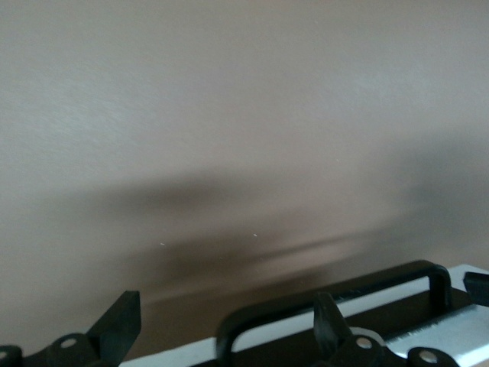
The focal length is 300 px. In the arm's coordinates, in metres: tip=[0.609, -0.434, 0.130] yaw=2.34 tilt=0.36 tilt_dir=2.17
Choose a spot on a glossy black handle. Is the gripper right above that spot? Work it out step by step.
Glossy black handle: at (270, 313)
Spot straight below the gripper: (187, 232)
Error right in the picture ≈ 0.045 m
Error up in the picture ≈ -0.042 m
Picture right, in the arm's axes = (cos(yaw), sin(yaw)) = (cos(2.34), sin(2.34)) = (-0.696, 0.718)
Picture up, in the arm's axes = (-sin(yaw), cos(yaw)) = (-0.718, -0.696)
Move = error right · picture right + error up · picture up = 0.045 · (-0.696, 0.718) + (-0.042) · (-0.718, -0.696) = (-0.001, 0.062) m
Goal = tip + move = (0.609, -0.434) + (-0.001, 0.062) = (0.608, -0.372) m
Distance to move = √((-0.001)² + 0.062²) = 0.062 m
Lined up (within 0.02 m)? 0.062 ≥ 0.02, so no
